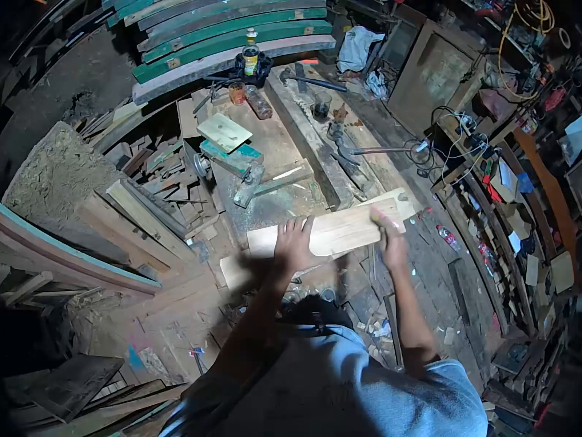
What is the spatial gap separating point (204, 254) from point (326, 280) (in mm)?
798

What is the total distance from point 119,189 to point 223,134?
1.697ft

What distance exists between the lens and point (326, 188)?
2.145 feet

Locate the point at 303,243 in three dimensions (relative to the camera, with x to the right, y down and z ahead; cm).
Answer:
(3.2, 6.4, 57.5)

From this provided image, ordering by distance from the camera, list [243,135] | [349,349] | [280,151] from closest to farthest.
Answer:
[349,349] < [243,135] < [280,151]

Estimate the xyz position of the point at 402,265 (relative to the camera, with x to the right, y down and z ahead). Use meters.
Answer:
(0.307, 0.128, 0.552)

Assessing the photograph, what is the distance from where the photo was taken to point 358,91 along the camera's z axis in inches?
74.10

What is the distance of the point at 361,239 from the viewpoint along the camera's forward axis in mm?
616

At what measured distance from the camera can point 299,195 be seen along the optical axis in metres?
0.707

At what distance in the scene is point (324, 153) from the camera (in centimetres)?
63.3

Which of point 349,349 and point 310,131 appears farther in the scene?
point 310,131

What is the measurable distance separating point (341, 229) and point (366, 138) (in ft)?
1.330

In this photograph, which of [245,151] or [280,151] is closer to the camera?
[245,151]

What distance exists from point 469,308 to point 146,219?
7.689 feet

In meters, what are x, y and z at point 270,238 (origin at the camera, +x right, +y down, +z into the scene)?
(-0.057, 0.055, 0.610)

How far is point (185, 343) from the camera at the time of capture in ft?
3.983

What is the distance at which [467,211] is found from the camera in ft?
5.008

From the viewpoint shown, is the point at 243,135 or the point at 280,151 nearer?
the point at 243,135

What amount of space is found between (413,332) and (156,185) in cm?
122.7

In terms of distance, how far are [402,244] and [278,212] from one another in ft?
1.246

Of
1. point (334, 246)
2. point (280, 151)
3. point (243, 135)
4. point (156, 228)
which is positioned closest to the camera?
point (334, 246)

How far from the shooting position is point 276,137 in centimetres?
78.7

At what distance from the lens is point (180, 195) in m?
1.191
